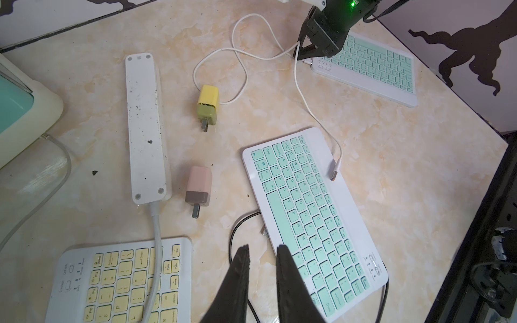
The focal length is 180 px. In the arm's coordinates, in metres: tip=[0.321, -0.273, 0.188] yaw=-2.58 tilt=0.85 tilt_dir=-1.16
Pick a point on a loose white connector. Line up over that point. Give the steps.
Loose white connector: pixel (335, 171)
Where the gripper would land: (240, 240)
Offset right in the image ≈ 0.156 m
Offset up in the image ≈ 0.099 m
Image right, in the arm's axes = (cos(yaw), sin(yaw)) = (cos(-2.58), sin(-2.58)) = (-0.846, -0.533)
Image up, in the arm's axes = (-sin(yaw), cos(yaw)) = (0.533, -0.846)
Move = offset right · image right + offset up · image up = 0.156 · (-0.846, -0.533) + 0.099 · (0.533, -0.846) = (-0.079, -0.167) m
Target = tip + move = (0.321, -0.273) + (-0.079, -0.167) = (0.242, -0.440) m
Length of the move = √((-0.079)² + (-0.167)²) = 0.185 m
Lined up to begin with (within 0.02 m)? 0.185 ≥ 0.02, so no
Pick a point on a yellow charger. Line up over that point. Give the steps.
Yellow charger: pixel (208, 103)
Where the gripper would land: (240, 240)
Offset right in the image ≈ -0.057 m
Offset up in the image ≈ 0.176 m
Image right, in the arm's axes = (cos(yaw), sin(yaw)) = (cos(-2.58), sin(-2.58)) = (-0.846, -0.533)
Image up, in the arm's axes = (-sin(yaw), cos(yaw)) = (0.533, -0.846)
Move = offset right · image right + offset up · image up = -0.057 · (-0.846, -0.533) + 0.176 · (0.533, -0.846) = (0.142, -0.119) m
Target = tip + move = (0.321, -0.273) + (0.142, -0.119) = (0.463, -0.392) m
Length of the move = √(0.142² + (-0.119)²) = 0.185 m
Lined up to begin with (within 0.02 m)? 0.185 ≥ 0.02, so no
